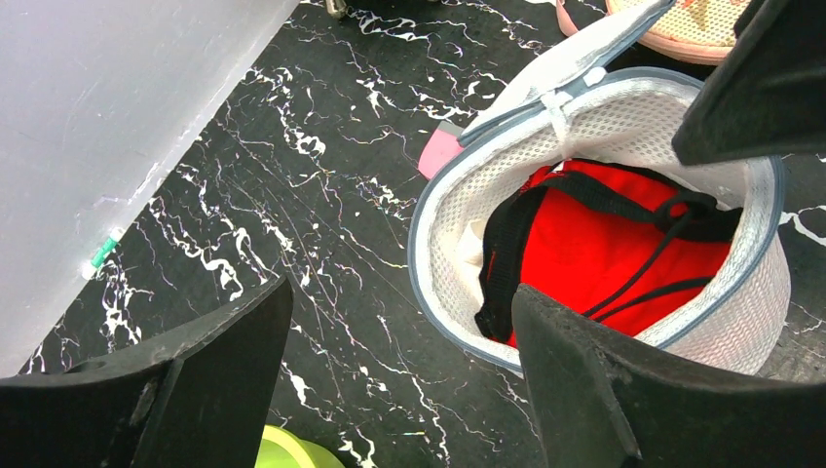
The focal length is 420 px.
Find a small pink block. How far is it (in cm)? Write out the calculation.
Position in the image: (442, 148)
Edge pixels: (419, 169), (453, 135)
Size in pixels = sqrt((453 - 419)**2 + (169 - 135)**2) = 48 px
True size ~ 4.2 cm
Distance = focal length * true size / size in pixels = 420 * 4.2 / 48 = 36.8 cm
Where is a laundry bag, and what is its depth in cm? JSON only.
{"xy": [572, 111], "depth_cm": 22.0}
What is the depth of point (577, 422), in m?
0.093
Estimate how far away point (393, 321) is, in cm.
36.3
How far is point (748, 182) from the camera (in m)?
0.189
